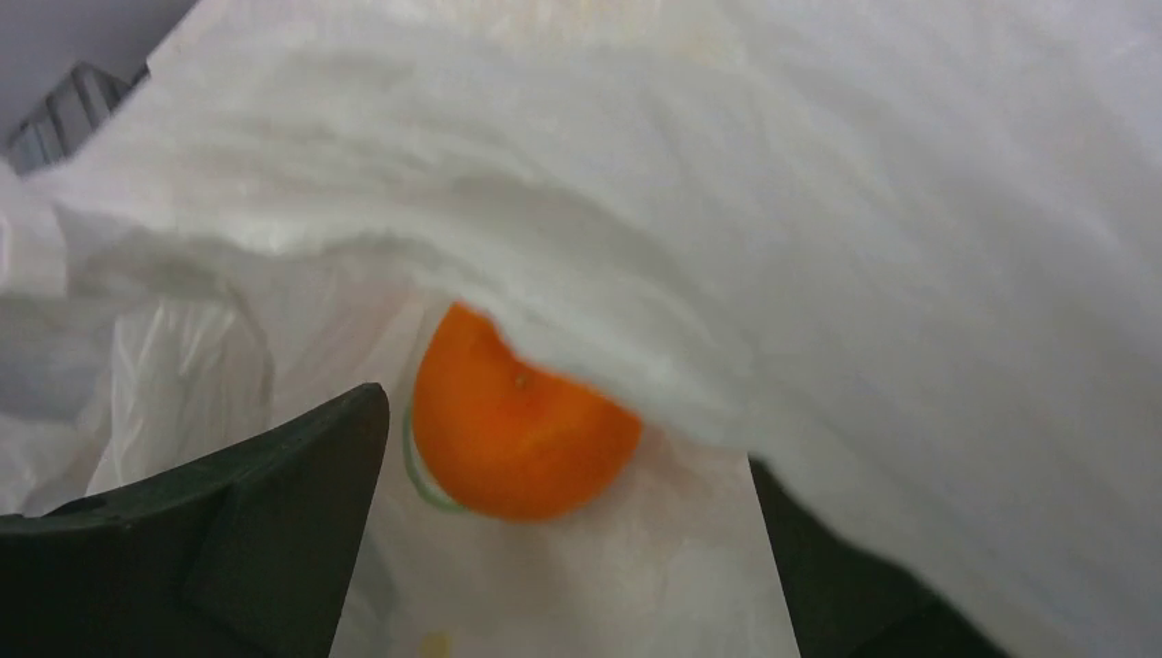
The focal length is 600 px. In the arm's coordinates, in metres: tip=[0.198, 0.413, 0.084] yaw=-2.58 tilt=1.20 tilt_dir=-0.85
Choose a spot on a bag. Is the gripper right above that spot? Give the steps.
Bag: pixel (784, 211)
Going straight down, the gripper lands at: (619, 424)
Error right in the image ≈ 0.056 m
Error up in the image ≈ 0.078 m
Image right, in the arm's axes = (cos(yaw), sin(yaw)) = (cos(-2.58), sin(-2.58)) = (-0.846, -0.533)
Image up, in the arm's axes = (-sin(yaw), cos(yaw)) = (0.533, -0.846)
Move = error right × image right + error up × image up = 0.056 × (-0.846, -0.533) + 0.078 × (0.533, -0.846) = (-0.006, -0.096) m
Goal = tip + move = (0.198, 0.413) + (-0.006, -0.096) = (0.192, 0.317) m
Length of the move = √((-0.006)² + (-0.096)²) = 0.096 m
Lined up (within 0.02 m)? 0.096 ≥ 0.02, so no
